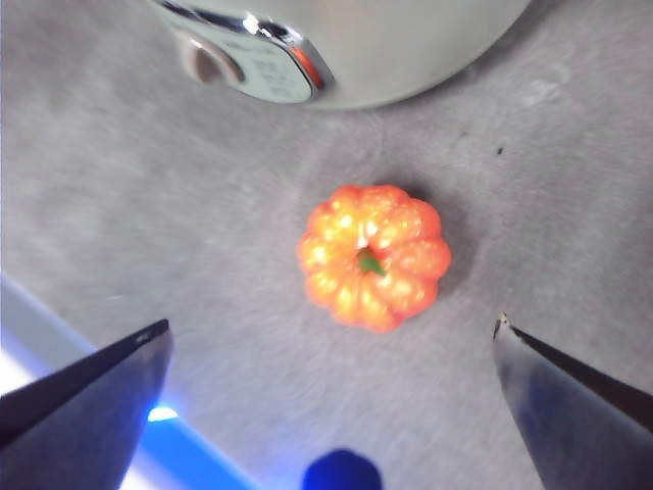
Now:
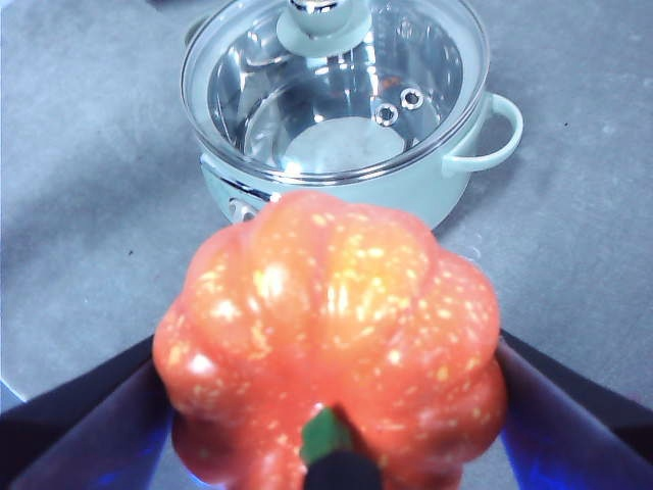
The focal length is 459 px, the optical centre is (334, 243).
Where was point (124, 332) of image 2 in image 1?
[100, 213]
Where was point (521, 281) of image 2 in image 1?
[627, 115]
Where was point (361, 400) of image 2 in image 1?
moved
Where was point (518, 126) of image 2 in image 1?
out of view
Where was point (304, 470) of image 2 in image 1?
moved
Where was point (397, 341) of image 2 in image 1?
moved
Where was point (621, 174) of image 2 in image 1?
out of view
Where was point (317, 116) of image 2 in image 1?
out of view
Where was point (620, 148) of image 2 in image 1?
out of view
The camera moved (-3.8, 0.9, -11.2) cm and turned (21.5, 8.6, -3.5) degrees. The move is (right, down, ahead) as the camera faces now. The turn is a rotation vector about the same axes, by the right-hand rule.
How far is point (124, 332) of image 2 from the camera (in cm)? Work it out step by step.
Same point in image 1: (100, 213)
Lens distortion: small
Without the rotation = (100, 213) rotated by (-21.5, -8.6, 3.5) degrees = (-11, 377)
Disparity in x = -11 − 124 = -135 px
Pixels from centre = -11 − 334 = -345 px
Depth = (focal length × move right − pixels from centre × move ahead) / disparity = (459 × (-3.8) − (-345) × (-11.2)) / (-135) = (-1744.2 − 3864) / (-135) = -5608.2 / (-135) = 41.5 cm
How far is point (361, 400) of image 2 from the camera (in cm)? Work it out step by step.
Same point in image 1: it moved, so can't triangulate
Depth ≈ 8.1 cm
